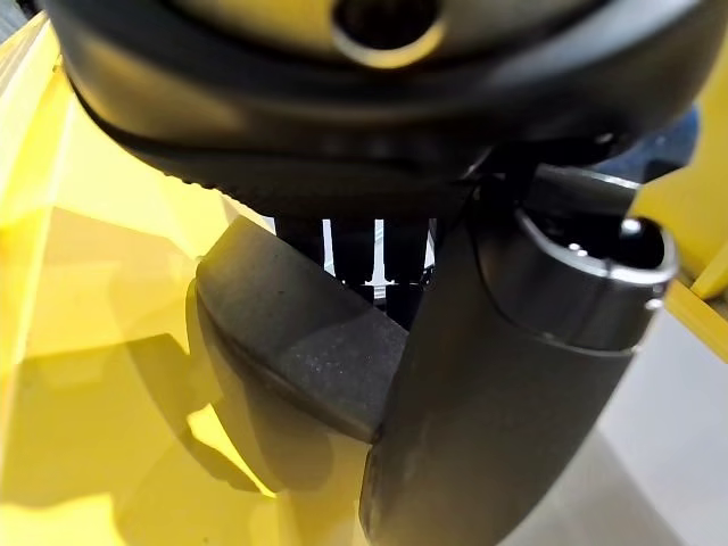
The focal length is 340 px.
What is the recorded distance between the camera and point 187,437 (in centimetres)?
9.6

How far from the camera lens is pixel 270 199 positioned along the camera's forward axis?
6.8 cm

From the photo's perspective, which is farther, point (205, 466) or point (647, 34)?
point (205, 466)

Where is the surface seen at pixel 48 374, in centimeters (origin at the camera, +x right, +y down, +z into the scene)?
(-8.5, 2.2, 8.8)

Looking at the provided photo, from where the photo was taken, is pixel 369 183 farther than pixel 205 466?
No

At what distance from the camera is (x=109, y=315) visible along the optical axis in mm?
105

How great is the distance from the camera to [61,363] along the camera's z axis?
0.091 m

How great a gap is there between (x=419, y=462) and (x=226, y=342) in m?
0.057

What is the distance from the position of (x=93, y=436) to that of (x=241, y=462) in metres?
0.037

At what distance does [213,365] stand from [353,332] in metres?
0.055

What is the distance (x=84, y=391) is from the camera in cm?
9.0

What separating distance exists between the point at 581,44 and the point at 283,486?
120 mm

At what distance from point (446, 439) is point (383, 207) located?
4.6 centimetres

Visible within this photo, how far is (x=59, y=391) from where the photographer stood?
0.284 feet

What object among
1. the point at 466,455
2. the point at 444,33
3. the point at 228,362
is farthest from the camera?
the point at 228,362

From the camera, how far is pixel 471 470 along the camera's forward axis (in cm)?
6.7

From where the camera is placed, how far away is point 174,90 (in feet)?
0.147

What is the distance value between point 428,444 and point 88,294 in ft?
0.361

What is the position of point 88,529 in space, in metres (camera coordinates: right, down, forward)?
(-0.063, 0.052, 0.073)

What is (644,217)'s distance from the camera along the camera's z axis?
5.8 cm

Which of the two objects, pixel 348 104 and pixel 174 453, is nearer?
pixel 348 104

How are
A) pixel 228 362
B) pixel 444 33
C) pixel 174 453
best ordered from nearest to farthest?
pixel 444 33 → pixel 174 453 → pixel 228 362

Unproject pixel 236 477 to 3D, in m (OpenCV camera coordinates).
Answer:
(-0.040, 0.053, 0.097)
